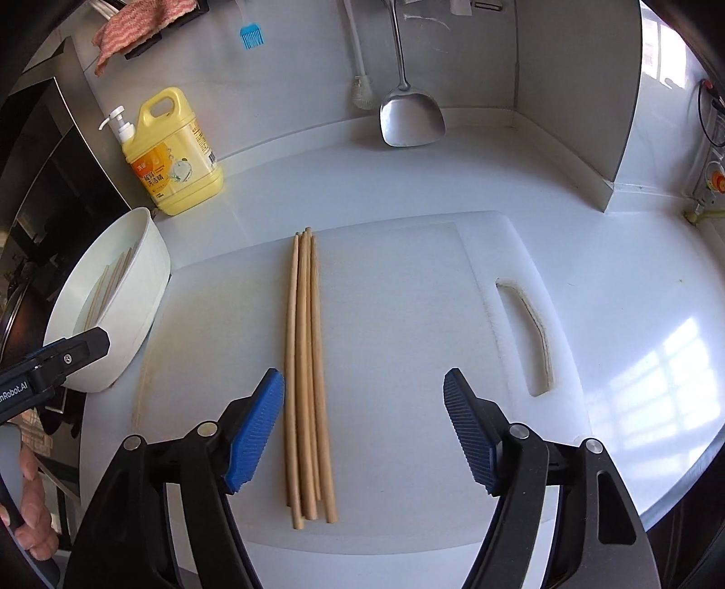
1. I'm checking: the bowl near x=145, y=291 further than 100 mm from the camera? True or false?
True
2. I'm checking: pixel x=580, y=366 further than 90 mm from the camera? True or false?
True
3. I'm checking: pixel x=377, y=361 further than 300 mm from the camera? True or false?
False
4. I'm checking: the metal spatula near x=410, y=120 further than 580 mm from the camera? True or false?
False
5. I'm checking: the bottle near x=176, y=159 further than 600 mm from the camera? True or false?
False
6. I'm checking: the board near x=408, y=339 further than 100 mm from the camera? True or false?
True
